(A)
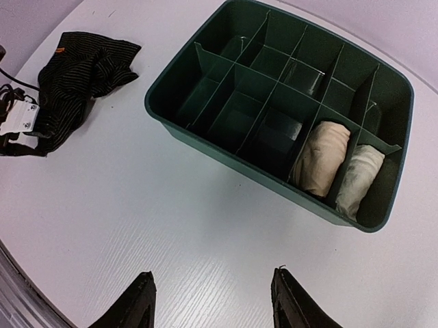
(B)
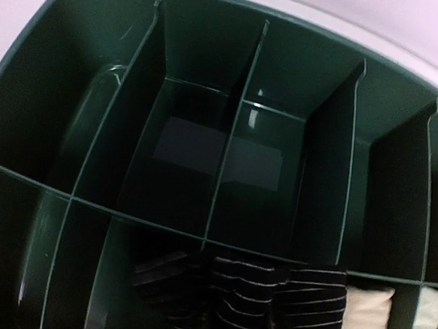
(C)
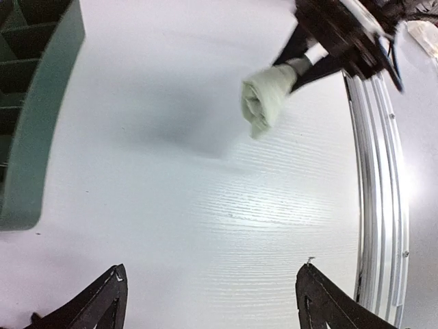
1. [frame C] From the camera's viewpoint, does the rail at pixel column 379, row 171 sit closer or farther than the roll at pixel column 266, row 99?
farther
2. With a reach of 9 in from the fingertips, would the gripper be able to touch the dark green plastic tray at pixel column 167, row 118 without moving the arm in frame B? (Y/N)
Y
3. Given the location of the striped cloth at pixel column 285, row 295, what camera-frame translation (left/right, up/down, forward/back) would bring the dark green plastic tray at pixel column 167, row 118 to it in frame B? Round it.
right 3 in, then down 3 in, then back 4 in
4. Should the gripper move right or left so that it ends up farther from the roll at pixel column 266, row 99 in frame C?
left
